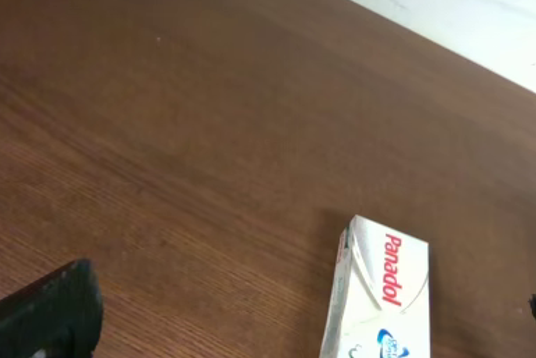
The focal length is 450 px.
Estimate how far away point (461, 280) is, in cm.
30.9
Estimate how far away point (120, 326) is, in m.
0.212
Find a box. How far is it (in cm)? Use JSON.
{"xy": [379, 308], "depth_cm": 23.7}
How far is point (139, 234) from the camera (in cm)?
25.1
